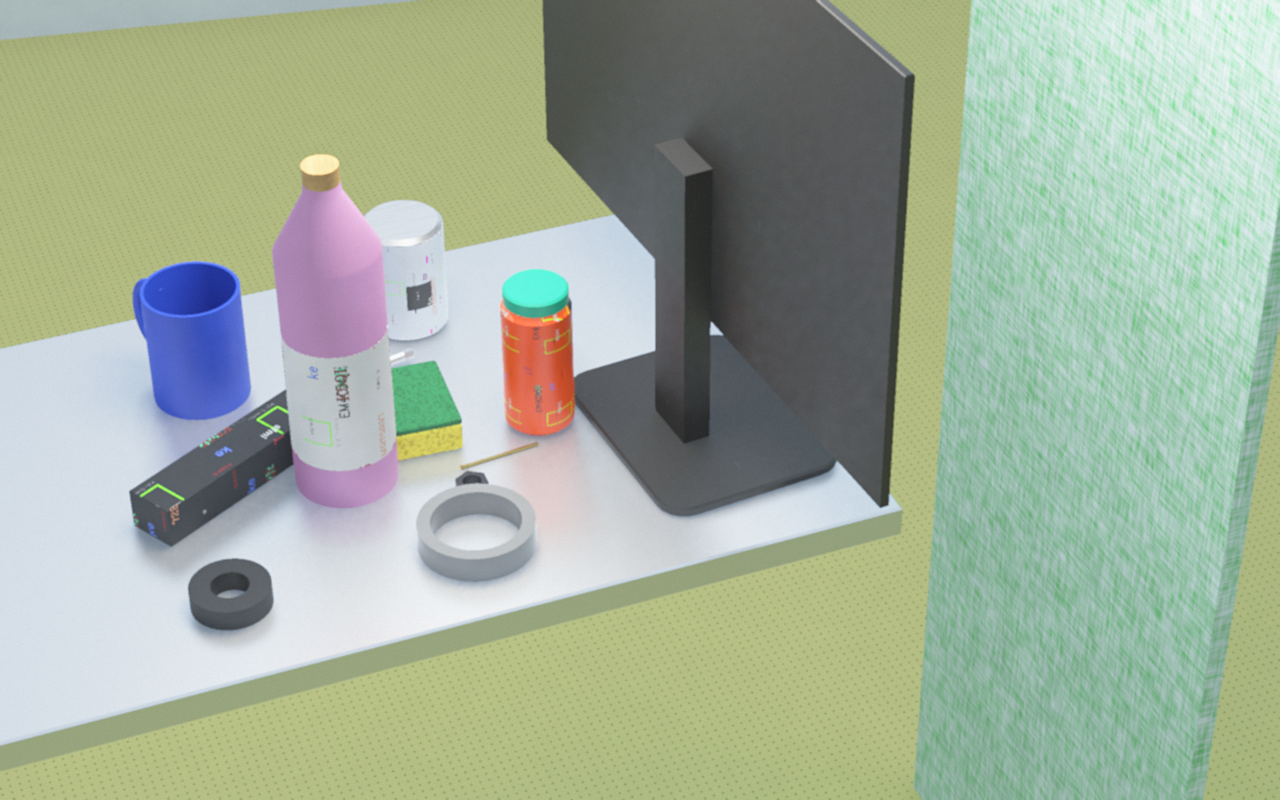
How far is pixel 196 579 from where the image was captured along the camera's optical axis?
2.20 m

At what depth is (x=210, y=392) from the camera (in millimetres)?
2390

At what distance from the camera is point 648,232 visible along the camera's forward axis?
2.37 meters

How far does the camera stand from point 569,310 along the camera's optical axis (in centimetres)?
232.4

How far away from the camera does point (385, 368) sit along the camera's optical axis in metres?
2.25

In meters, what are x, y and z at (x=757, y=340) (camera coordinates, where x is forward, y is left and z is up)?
(2.219, -0.095, 0.048)

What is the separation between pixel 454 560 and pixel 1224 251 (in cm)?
71.4

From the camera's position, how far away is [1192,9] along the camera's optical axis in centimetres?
231.0

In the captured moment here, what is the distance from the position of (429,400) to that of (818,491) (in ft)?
1.14

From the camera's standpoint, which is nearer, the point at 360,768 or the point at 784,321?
the point at 784,321

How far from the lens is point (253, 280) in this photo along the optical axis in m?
4.24

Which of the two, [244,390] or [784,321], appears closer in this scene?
[784,321]

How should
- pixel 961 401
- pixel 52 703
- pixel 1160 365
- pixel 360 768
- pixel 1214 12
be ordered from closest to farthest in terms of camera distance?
1. pixel 52 703
2. pixel 1214 12
3. pixel 1160 365
4. pixel 961 401
5. pixel 360 768

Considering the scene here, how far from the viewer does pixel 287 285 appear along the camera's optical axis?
2.18 meters

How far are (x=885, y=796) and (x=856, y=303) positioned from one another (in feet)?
4.64

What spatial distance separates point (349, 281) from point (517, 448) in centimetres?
26.5

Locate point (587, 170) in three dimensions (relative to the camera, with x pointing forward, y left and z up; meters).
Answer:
(2.462, 0.047, 0.206)

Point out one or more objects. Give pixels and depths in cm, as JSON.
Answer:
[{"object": "bottle", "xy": [335, 345], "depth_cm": 220.4}]
